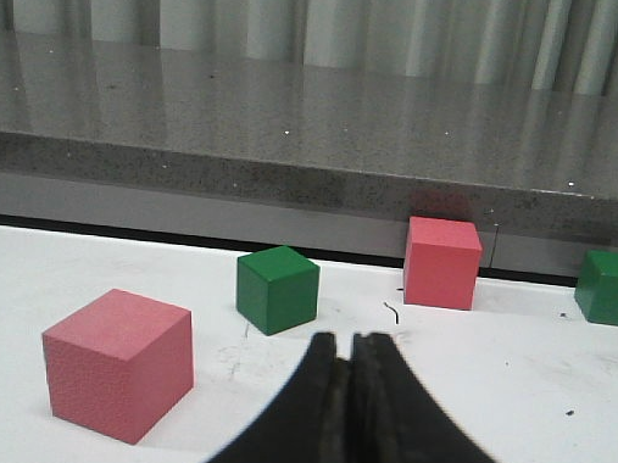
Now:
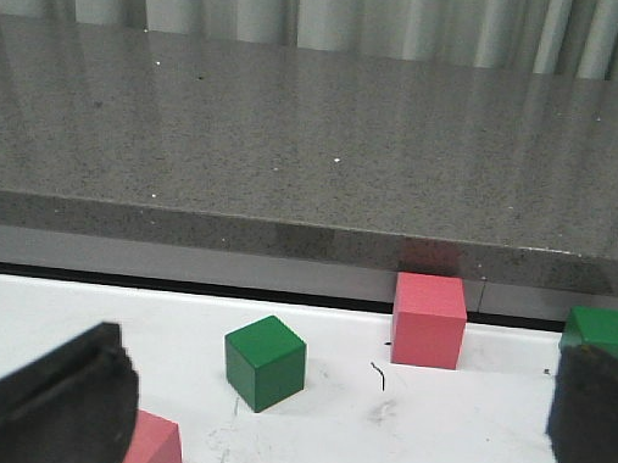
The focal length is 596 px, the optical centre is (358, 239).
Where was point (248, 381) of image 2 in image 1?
[260, 299]
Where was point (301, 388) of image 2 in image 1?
[313, 318]
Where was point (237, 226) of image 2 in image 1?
[249, 169]
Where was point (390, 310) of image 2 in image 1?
[402, 260]
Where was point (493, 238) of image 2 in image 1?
[504, 183]
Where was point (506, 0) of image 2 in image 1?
[504, 20]
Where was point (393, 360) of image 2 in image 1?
[406, 300]
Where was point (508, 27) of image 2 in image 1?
[507, 46]
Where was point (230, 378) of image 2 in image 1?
[241, 308]
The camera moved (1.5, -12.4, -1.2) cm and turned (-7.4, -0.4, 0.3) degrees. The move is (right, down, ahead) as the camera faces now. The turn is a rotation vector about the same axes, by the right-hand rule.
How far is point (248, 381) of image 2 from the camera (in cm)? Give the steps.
Same point in image 1: (260, 299)
Lens distortion: small
With the camera's turn undone = (260, 299) rotated by (7.4, 0.4, -0.3) degrees = (265, 222)
Shift in y = 222 - 381 = -159 px
Pixels from centre = 222 - 239 = -17 px
Depth = (focal length × move down - pixels from centre × move ahead) / shift = (596 × (-12.4) - (-17) × (-1.2)) / (-159) = (-7390.4 - 20.4) / (-159) = -7410.8 / (-159) = 46.6 cm
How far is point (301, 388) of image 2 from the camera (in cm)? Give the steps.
Same point in image 1: (313, 318)
Lens distortion: small
With the camera's turn undone = (313, 318) rotated by (7.4, 0.4, -0.3) degrees = (318, 241)
Shift in y = 241 - 388 = -147 px
Pixels from centre = 241 - 239 = 2 px
Depth = (focal length × move down - pixels from centre × move ahead) / shift = (596 × (-12.4) - 2 × (-1.2)) / (-147) = (-7390.4 - (-2.4)) / (-147) = -7388 / (-147) = 50.3 cm
